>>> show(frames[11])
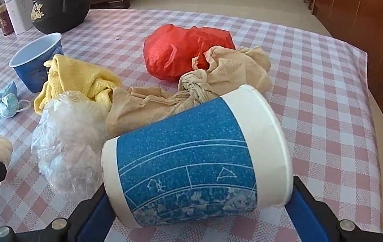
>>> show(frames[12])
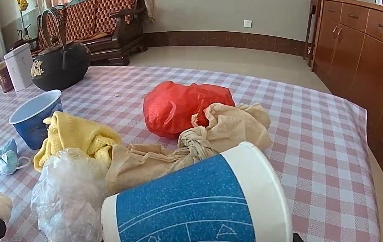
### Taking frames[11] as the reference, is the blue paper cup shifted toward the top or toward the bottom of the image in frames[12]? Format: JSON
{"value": "toward the bottom"}

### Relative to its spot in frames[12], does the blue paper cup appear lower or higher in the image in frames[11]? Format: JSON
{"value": "higher"}

